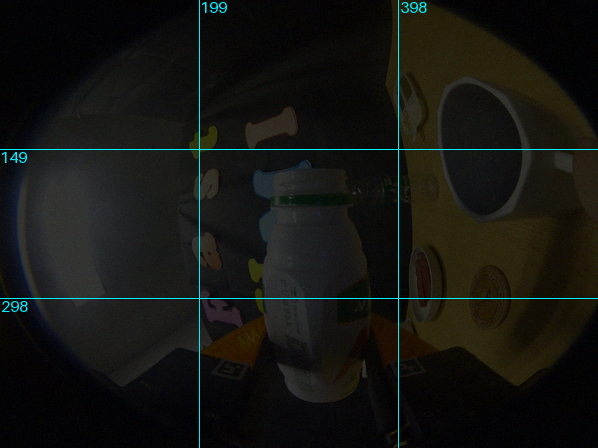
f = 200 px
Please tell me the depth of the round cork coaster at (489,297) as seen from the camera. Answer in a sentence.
The camera is 13.0cm from the round cork coaster at (489,297).

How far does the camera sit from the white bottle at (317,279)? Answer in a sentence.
The depth is 7.9cm.

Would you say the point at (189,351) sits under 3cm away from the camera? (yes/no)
no

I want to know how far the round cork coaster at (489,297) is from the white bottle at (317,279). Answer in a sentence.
It's about 21.0cm.

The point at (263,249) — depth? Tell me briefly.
Roughly 95.1cm.

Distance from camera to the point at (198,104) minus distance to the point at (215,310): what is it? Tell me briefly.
Close to -37.3cm.

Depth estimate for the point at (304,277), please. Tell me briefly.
Roughly 7.9cm from the viewpoint.

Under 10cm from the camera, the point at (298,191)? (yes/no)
yes

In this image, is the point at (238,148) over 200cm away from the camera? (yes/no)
no

